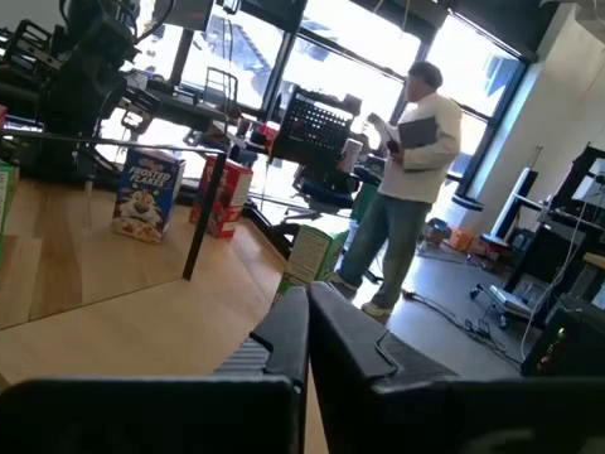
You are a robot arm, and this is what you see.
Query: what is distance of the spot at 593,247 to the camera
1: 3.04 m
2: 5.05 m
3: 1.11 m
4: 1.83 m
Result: 1
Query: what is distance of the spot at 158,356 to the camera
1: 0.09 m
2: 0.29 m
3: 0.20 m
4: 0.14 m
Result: 2
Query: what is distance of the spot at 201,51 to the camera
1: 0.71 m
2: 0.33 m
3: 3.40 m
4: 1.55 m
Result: 3
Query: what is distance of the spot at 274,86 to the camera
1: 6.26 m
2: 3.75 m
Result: 2
